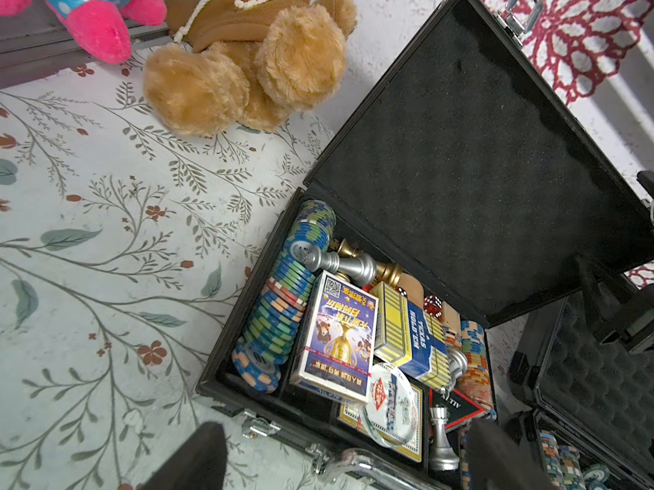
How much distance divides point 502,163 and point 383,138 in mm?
108

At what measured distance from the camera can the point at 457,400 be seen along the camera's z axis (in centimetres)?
31.7

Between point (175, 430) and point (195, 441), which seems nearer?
point (195, 441)

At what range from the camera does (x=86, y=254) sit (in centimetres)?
23.0

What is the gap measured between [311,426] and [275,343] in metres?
0.056

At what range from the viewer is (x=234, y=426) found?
22.6 centimetres

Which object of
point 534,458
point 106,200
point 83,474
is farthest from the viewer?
point 534,458

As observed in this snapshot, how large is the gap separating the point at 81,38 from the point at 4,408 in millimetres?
241

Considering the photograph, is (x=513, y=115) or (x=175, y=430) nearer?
(x=175, y=430)

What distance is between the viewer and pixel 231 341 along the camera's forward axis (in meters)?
0.230

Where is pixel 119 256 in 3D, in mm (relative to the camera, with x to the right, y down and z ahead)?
(-138, 7, 240)

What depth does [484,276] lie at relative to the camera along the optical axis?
0.370 m

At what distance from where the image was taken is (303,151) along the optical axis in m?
0.424

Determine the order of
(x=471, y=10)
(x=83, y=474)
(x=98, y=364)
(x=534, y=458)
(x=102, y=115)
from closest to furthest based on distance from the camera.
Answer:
(x=83, y=474)
(x=98, y=364)
(x=471, y=10)
(x=102, y=115)
(x=534, y=458)

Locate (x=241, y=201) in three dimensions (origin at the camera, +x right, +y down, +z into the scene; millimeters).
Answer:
(-78, -38, 325)

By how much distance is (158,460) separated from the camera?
0.643 feet

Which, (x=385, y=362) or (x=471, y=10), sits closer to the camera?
(x=471, y=10)

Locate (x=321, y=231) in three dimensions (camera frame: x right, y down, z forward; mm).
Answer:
(-4, -11, 306)

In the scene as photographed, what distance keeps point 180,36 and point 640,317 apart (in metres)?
0.483

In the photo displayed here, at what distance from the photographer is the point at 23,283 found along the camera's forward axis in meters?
0.204

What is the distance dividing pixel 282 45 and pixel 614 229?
0.324 meters

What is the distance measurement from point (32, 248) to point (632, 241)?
1.521ft

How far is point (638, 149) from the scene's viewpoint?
16.26 inches
